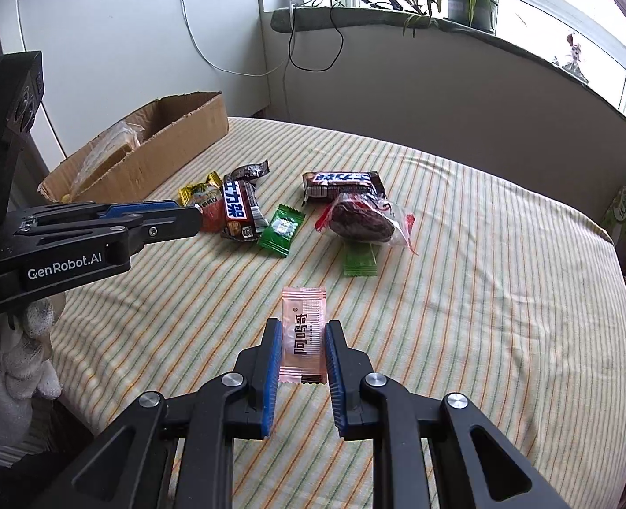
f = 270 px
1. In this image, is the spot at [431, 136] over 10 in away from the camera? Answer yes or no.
yes
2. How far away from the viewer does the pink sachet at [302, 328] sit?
~4.7 in
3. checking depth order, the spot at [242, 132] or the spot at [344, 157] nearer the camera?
the spot at [344, 157]
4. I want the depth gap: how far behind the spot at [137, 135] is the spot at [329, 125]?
~17.7 in
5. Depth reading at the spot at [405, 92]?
~22.0 in
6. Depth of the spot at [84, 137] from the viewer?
~12.0 in
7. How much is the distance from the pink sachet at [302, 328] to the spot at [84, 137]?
~19.0 in
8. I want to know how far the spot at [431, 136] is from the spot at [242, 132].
~19.8 in
